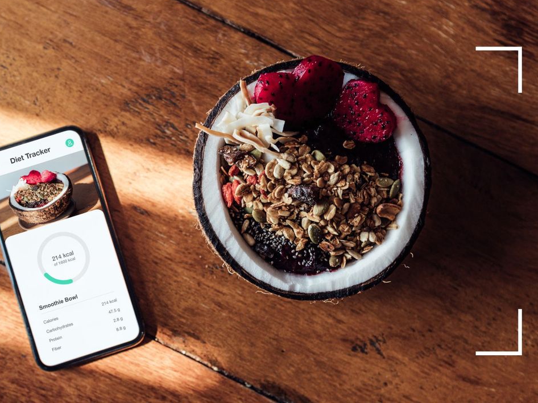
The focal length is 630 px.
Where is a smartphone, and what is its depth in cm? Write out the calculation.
Pixel: (61, 249)
Edges: (25, 139), (93, 358)
Span in pixels = sqrt((93 - 25)^2 + (358 - 139)^2) = 229 px
Actual span ≈ 15.2 cm
Distance from the camera = focal length * actual span / span in pixels = 630 * 15.2 / 229 = 41.8 cm
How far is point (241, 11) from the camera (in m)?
0.424
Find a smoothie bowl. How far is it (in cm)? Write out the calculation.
Pixel: (310, 179)
Edges: (273, 65), (350, 294)
Span in pixels = sqrt((350 - 273)^2 + (294 - 65)^2) = 242 px
Actual span ≈ 13.3 cm
Distance from the camera = focal length * actual span / span in pixels = 630 * 13.3 / 242 = 34.6 cm
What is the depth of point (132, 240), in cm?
42.3
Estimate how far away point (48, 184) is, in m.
0.413
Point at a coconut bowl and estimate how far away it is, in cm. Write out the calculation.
Pixel: (326, 279)
Edges: (199, 220), (428, 192)
Span in pixels = sqrt((428 - 199)^2 + (220 - 192)^2) = 231 px
Actual span ≈ 12.7 cm
Distance from the camera = focal length * actual span / span in pixels = 630 * 12.7 / 231 = 34.6 cm
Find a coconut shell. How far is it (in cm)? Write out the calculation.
Pixel: (220, 246)
Edges: (192, 183), (428, 196)
Span in pixels = sqrt((428 - 192)^2 + (196 - 183)^2) = 236 px
Actual span ≈ 13.0 cm
Distance from the camera = focal length * actual span / span in pixels = 630 * 13.0 / 236 = 34.7 cm
